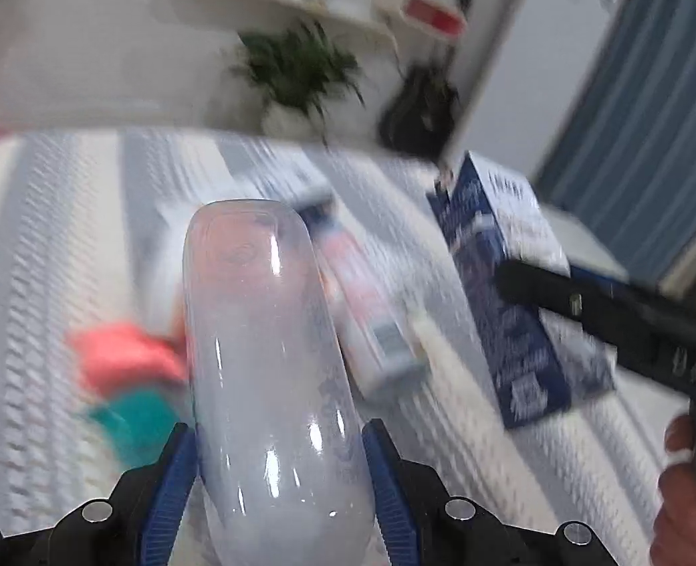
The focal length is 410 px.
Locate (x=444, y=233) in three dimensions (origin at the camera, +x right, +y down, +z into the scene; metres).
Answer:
(0.049, -0.025, 0.202)

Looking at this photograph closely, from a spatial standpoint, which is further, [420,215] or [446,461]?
[420,215]

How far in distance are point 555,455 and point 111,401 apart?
0.327 metres

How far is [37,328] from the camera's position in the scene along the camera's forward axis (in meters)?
0.192

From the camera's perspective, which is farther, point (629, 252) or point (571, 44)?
point (629, 252)

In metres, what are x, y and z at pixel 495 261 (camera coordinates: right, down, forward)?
(0.067, -0.011, 0.178)

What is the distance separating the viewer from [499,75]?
171.6 centimetres

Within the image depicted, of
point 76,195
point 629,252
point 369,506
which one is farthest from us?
point 629,252

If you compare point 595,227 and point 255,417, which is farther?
point 595,227

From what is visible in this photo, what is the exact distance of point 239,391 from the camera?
99 mm

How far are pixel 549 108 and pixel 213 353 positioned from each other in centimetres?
210.5

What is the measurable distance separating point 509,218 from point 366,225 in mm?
254

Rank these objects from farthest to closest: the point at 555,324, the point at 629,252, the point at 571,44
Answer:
the point at 629,252, the point at 571,44, the point at 555,324

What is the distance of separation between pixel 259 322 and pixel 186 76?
162.6cm

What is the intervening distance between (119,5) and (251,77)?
1.909 ft

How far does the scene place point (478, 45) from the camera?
6.027ft

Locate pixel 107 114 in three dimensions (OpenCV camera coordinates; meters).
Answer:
(-0.890, -0.689, 1.302)

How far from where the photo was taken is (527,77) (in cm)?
166.7

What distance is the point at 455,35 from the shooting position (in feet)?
5.350

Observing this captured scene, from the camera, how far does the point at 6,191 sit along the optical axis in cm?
26.0

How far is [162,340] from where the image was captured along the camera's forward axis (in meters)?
0.196

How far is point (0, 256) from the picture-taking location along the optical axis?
0.702 ft

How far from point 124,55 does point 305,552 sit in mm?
1641
